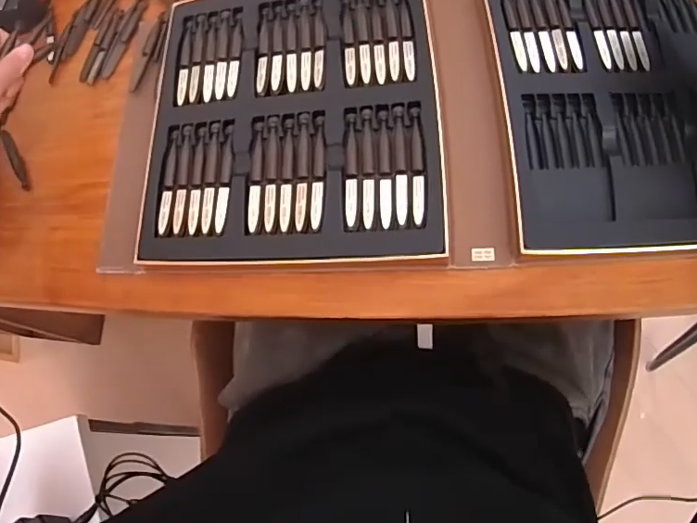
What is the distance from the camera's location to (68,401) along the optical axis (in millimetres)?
1232

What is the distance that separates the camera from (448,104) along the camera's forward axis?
41.1 cm

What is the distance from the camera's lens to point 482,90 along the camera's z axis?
1.349ft

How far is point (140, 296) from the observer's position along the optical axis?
41.3 centimetres

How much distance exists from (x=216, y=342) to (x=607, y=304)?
1.375 feet

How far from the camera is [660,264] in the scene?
35.4 cm

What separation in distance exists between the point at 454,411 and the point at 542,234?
0.499 ft

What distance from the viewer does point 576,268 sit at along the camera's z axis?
36.4cm

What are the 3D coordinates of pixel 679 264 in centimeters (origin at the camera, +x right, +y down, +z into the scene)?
(23.7, 0.7, 35.3)

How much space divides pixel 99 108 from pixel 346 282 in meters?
0.286

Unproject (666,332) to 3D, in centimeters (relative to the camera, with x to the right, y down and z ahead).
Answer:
(65.9, 15.0, 102.6)

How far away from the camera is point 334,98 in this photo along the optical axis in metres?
0.411

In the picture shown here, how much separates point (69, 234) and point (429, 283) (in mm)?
303

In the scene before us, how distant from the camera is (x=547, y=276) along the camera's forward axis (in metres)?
0.367

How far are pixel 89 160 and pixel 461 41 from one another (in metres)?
0.338

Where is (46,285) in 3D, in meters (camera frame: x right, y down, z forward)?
(-0.254, 0.024, 0.438)

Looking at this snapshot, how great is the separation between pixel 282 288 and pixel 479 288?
0.135 metres

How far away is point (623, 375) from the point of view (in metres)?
0.555
